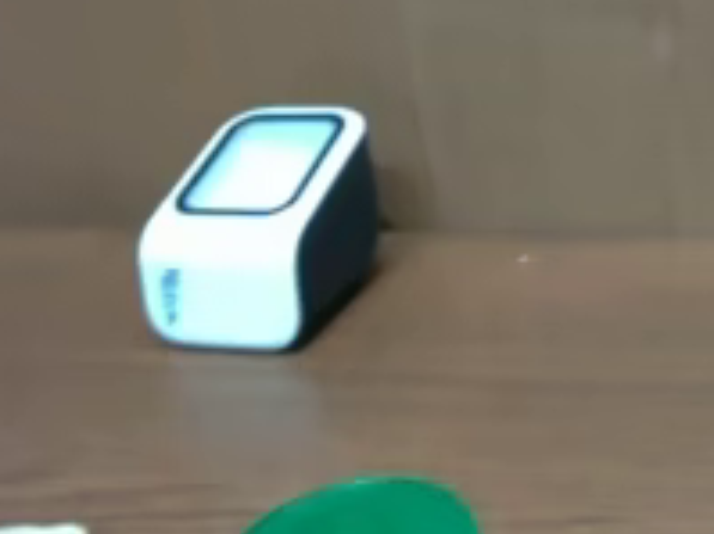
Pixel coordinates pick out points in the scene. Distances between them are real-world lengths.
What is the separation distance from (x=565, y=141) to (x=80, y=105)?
1.087ft

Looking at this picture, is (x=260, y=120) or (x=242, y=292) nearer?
(x=242, y=292)

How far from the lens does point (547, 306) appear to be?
585mm

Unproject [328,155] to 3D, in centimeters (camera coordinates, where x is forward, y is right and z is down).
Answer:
(61.3, -1.2, -5.7)

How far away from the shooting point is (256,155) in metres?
0.633

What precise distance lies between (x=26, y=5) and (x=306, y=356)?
342mm

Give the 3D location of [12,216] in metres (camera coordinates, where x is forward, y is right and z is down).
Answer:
(0.888, -0.231, -0.035)

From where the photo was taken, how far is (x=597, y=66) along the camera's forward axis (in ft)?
2.021

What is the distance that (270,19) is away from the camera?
0.704 m

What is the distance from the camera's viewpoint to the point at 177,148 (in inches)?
30.87

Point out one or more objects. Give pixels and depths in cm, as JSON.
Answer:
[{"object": "scanner", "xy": [256, 231], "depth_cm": 58.4}]

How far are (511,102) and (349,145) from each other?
9.8cm

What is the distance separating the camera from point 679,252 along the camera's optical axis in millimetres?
613

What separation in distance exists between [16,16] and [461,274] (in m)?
0.349

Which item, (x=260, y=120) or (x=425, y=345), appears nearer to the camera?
(x=425, y=345)

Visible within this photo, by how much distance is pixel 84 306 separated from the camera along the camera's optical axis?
0.702 m

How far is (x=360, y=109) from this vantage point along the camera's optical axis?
2.297 feet
